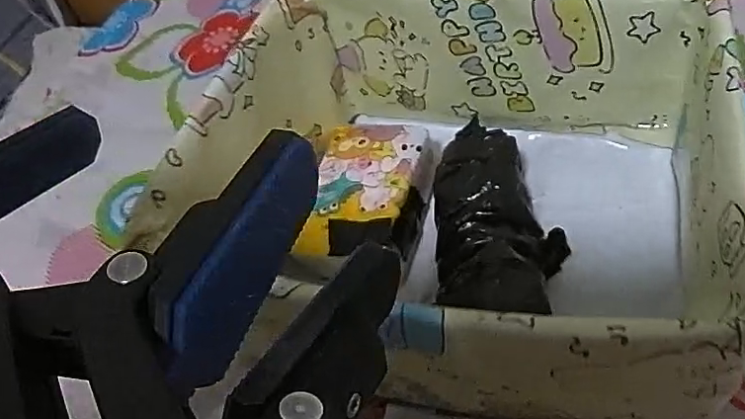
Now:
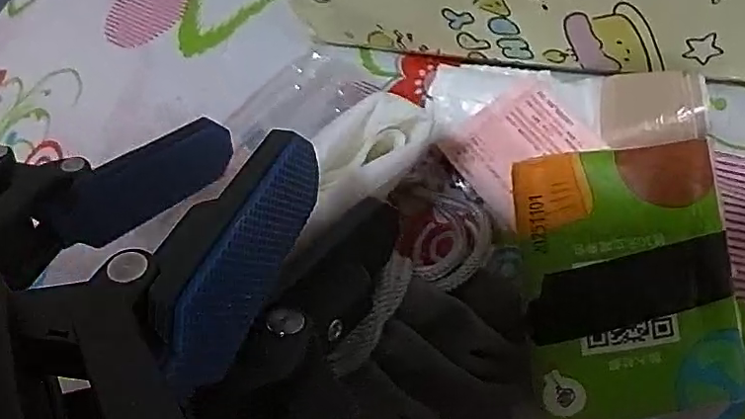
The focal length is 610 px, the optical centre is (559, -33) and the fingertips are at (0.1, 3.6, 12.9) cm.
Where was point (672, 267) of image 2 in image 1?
out of view
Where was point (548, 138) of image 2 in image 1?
out of view
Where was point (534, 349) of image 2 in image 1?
out of view
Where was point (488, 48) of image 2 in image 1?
[408, 398]
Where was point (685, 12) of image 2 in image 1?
[600, 407]
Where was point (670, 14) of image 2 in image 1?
[585, 408]
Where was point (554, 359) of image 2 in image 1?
out of view
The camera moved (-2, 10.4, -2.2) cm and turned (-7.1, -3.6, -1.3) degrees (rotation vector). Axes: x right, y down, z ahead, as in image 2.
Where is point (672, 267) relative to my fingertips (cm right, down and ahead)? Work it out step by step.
In image 1: out of view, so can't triangulate
Estimated depth ≈ 13.4 cm
Right of the camera ≈ 2.8 cm
Down from the camera ≈ 7.3 cm
Offset = (right, down, depth) − fingertips = (2.8, 7.3, 13.4) − (0.1, 3.6, 12.9) = (2.7, 3.7, 0.5) cm
Would closing now pinch that exact spot? no
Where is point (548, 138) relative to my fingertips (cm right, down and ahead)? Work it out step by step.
In image 1: out of view, so can't triangulate
Estimated depth ≈ 18.0 cm
Right of the camera ≈ -0.3 cm
Down from the camera ≈ 5.2 cm
Offset = (right, down, depth) − fingertips = (-0.3, 5.2, 18.0) − (0.1, 3.6, 12.9) = (-0.4, 1.6, 5.1) cm
Would closing now pinch that exact spot? no
